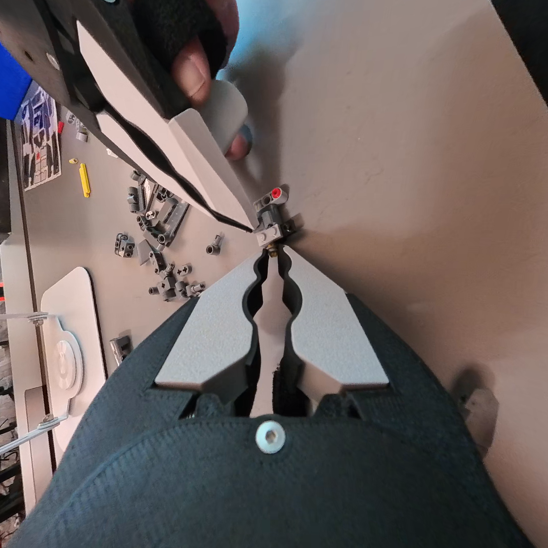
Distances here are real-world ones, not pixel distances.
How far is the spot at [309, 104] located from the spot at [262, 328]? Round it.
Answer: 6 inches
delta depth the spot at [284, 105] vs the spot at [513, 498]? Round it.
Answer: 2 inches
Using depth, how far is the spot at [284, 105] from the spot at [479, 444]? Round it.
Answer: 8 inches
